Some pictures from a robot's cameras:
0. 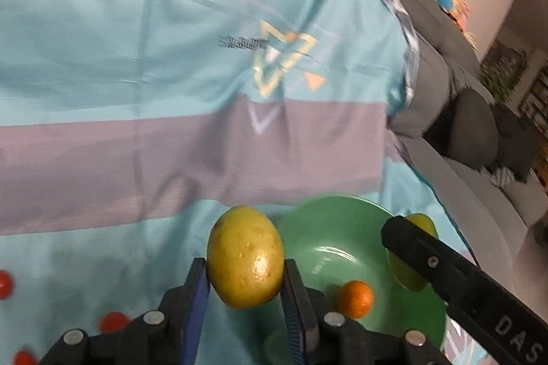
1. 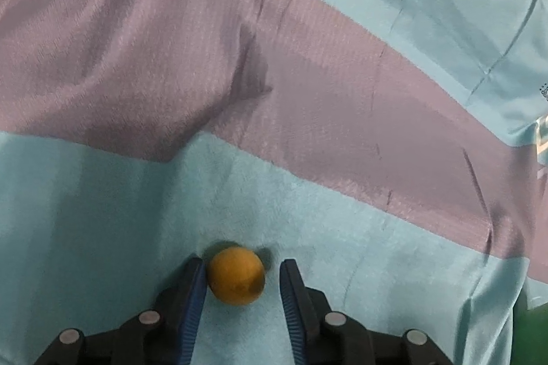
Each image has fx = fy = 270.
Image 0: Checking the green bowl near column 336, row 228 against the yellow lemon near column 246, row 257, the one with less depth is the yellow lemon.
